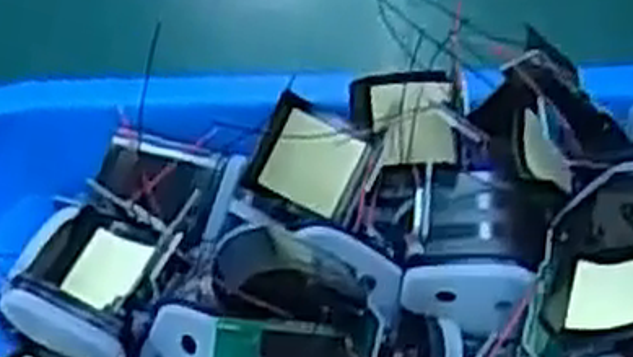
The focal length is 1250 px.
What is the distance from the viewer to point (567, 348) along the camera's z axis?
0.984ft

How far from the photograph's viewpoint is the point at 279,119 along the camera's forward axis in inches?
14.69

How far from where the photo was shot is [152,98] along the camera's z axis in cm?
38.6

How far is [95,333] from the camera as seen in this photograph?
1.028 ft

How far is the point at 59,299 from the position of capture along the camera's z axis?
1.029 feet

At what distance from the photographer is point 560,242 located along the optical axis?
313mm

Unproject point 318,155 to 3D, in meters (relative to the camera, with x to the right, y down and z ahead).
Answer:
(0.000, -0.007, 0.368)

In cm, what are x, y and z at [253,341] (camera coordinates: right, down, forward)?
(-1.5, 3.9, 29.8)

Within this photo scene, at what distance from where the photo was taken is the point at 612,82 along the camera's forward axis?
39.3 centimetres

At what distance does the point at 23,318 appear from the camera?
0.32m

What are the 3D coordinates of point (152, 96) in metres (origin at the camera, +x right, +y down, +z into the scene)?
(-0.051, -0.025, 0.386)

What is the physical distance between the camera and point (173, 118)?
38.2 cm

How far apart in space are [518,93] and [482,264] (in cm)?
5.9

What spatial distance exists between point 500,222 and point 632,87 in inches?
3.90
